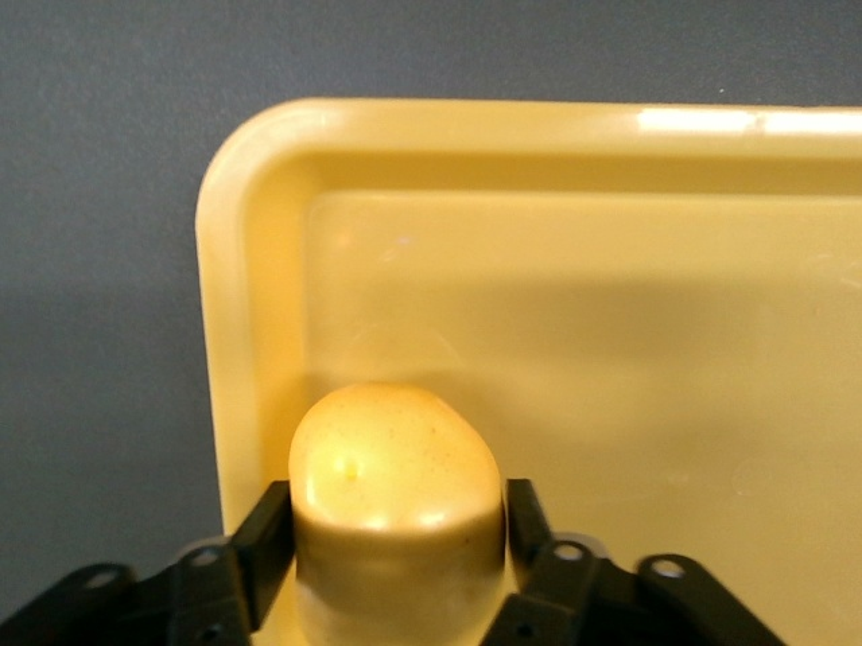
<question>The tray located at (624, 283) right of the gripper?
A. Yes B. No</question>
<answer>A. Yes</answer>
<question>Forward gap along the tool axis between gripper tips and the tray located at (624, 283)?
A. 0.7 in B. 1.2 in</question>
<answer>B. 1.2 in</answer>
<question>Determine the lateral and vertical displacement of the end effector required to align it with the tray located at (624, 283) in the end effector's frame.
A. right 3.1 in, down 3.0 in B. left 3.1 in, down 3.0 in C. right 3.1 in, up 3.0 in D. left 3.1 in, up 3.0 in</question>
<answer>C. right 3.1 in, up 3.0 in</answer>
